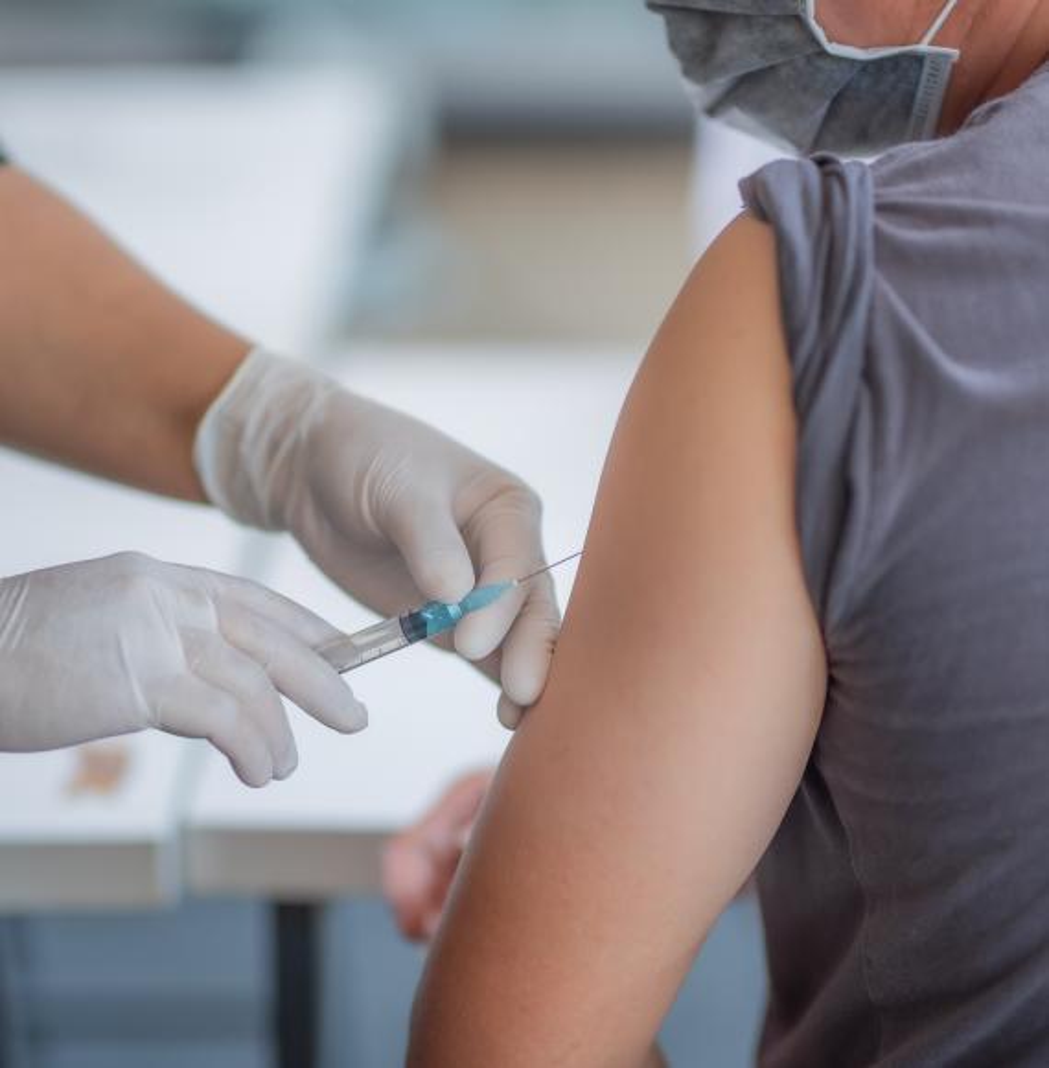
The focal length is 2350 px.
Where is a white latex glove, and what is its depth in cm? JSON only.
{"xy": [383, 510], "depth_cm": 92.1}
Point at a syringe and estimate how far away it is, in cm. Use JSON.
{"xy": [416, 625], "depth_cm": 84.9}
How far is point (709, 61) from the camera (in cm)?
88.1
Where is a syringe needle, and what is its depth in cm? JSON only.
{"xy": [547, 568], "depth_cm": 87.9}
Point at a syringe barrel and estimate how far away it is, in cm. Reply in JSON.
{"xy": [365, 645], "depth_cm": 85.9}
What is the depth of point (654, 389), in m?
0.734
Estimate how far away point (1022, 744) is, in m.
0.713
